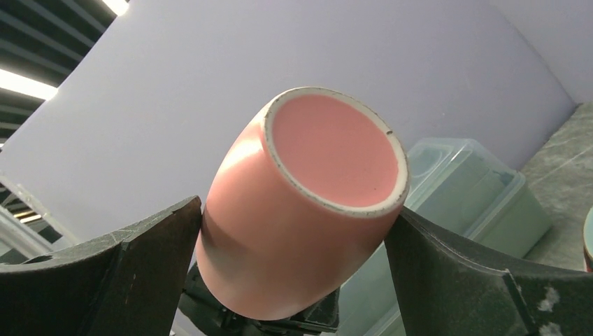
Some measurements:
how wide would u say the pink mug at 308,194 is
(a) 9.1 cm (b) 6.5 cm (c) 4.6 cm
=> (b)
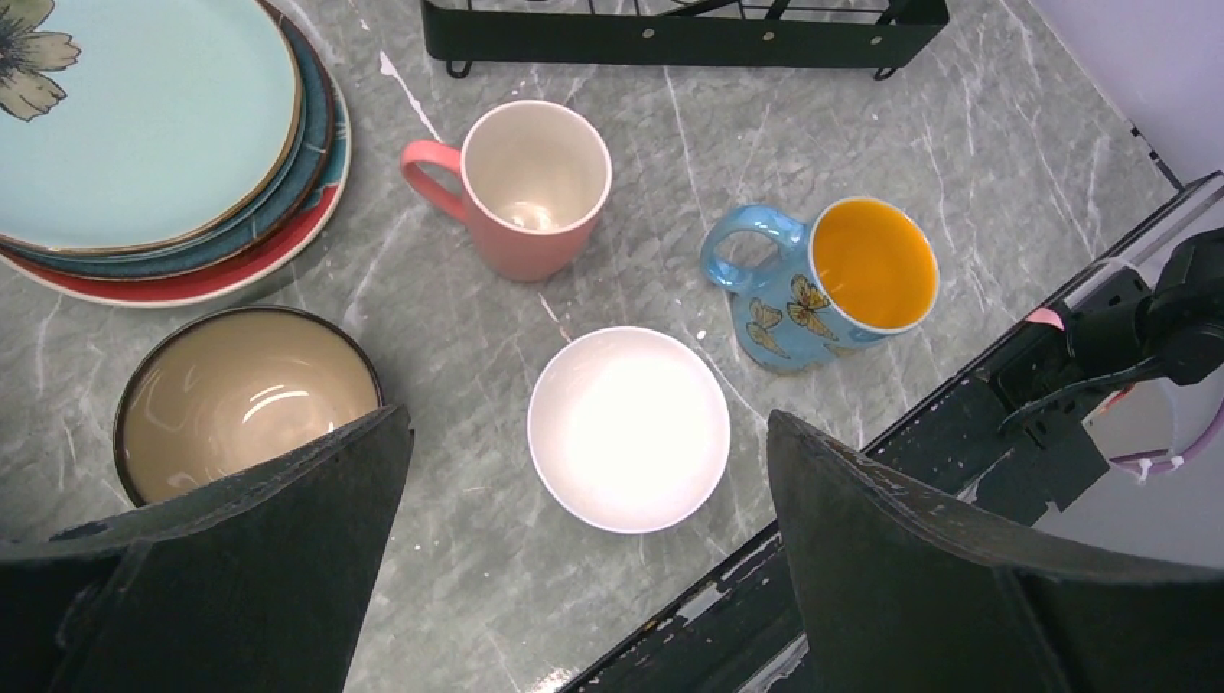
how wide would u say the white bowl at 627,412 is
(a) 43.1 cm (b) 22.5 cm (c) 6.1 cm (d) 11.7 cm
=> (d)
